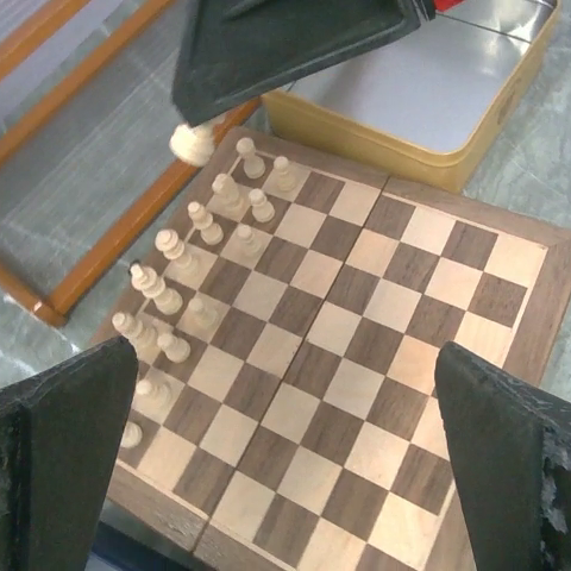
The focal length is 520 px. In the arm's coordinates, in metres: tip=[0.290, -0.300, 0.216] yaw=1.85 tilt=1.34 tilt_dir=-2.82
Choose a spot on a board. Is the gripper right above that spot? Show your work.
Board: pixel (372, 345)
Spot straight below the gripper: (346, 448)
Gap right in the picture ≈ 0.019 m
Gap up in the picture ≈ 0.064 m
Picture right, in the arm's axes = (cos(yaw), sin(yaw)) = (cos(1.85), sin(1.85)) = (-0.276, 0.961)
Picture up, in the arm's axes = (-sin(yaw), cos(yaw)) = (-0.961, -0.276)
Move = gap right × picture right + gap up × picture up = 0.019 × (-0.276, 0.961) + 0.064 × (-0.961, -0.276) = (-0.067, 0.001) m
Goal = tip + move = (0.290, -0.300) + (-0.067, 0.001) = (0.223, -0.299) m
Length of the move = √((-0.067)² + 0.001²) = 0.067 m
Lined up (within 0.02 m)? 0.067 ≥ 0.02, so no
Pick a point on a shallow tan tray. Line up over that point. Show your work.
Shallow tan tray: pixel (372, 136)
Spot straight below the gripper: (346, 448)
Gap right in the picture ≈ 0.027 m
Gap up in the picture ≈ 0.212 m
Picture right, in the arm's axes = (cos(yaw), sin(yaw)) = (cos(1.85), sin(1.85)) = (-0.276, 0.961)
Picture up, in the arm's axes = (-sin(yaw), cos(yaw)) = (-0.961, -0.276)
Move = gap right × picture right + gap up × picture up = 0.027 × (-0.276, 0.961) + 0.212 × (-0.961, -0.276) = (-0.211, -0.033) m
Goal = tip + move = (0.290, -0.300) + (-0.211, -0.033) = (0.079, -0.333) m
Length of the move = √((-0.211)² + (-0.033)²) = 0.214 m
Lined up already (within 0.02 m)? 0.214 ≥ 0.02, so no
